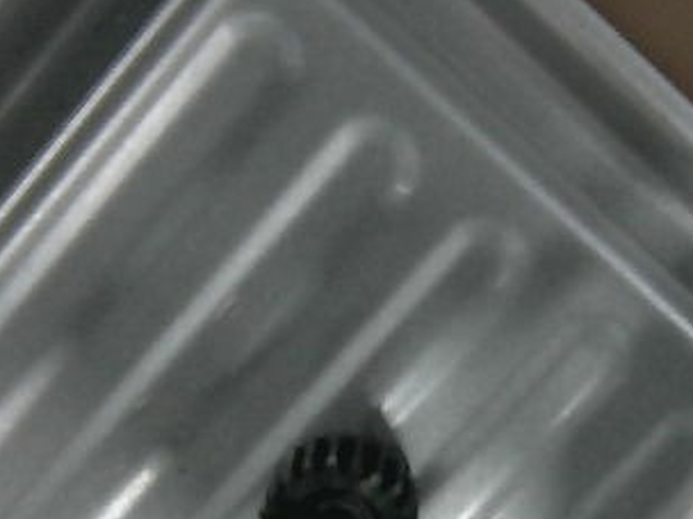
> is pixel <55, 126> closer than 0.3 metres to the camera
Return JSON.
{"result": true}
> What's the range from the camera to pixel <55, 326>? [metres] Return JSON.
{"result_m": 0.149}
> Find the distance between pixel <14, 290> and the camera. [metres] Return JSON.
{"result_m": 0.148}
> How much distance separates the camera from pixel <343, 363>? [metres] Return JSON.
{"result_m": 0.147}
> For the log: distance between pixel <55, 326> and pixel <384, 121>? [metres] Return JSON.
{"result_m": 0.053}
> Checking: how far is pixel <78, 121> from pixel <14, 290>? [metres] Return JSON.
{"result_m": 0.025}
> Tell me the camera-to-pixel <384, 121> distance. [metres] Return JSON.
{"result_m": 0.143}
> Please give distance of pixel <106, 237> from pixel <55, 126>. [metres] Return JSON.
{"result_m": 0.016}
